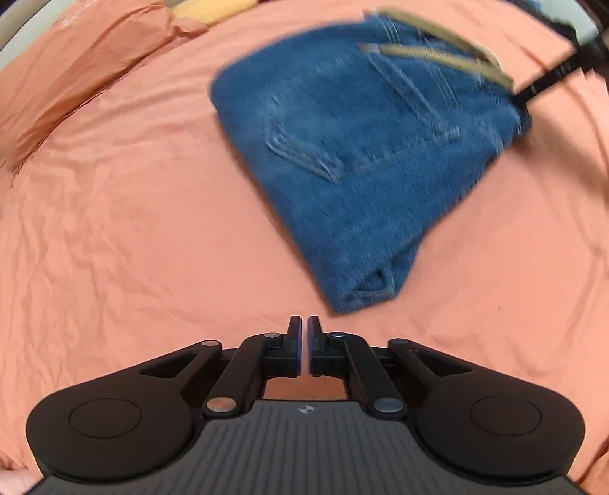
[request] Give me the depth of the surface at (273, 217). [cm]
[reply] 23.5 cm
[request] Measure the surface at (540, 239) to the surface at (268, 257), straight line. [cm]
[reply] 24.0 cm
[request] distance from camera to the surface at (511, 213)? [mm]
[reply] 199 mm
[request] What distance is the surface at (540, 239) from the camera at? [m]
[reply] 0.185 m
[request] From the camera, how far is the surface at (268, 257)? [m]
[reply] 0.221 m
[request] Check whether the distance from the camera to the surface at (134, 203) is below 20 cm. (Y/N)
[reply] N
